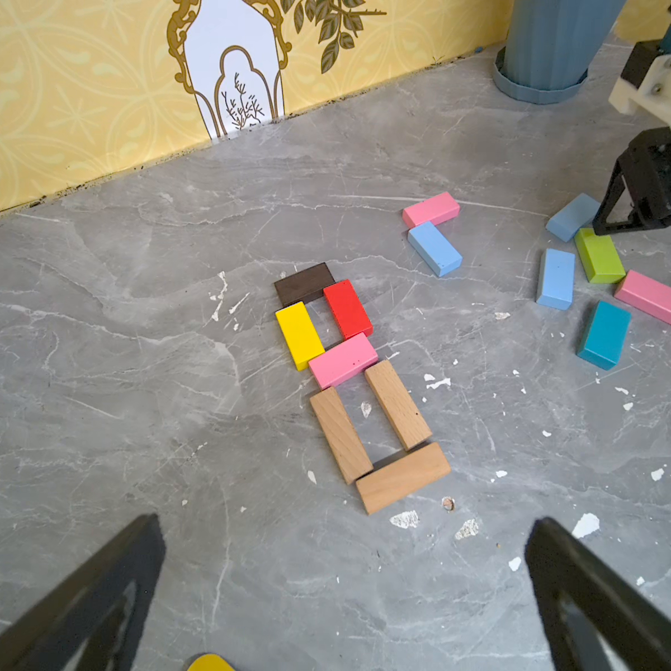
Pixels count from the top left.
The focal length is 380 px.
Is the light blue block at pixel column 429, row 243 found on the right side of the jaws from the camera's view?
Answer: Yes.
How far off are the gripper fingertips from the green block at pixel column 600, row 259?
Answer: approx 16.1 inches
Left/right offset of the pink crossbar at pixel column 642, row 292 with respect to the end effector?
Answer: 11.7 inches right or so.
Is the yellow block at pixel column 298, row 331 on the left or right of the gripper as seen in the photo?
Answer: For the yellow block at pixel column 298, row 331, it's left.
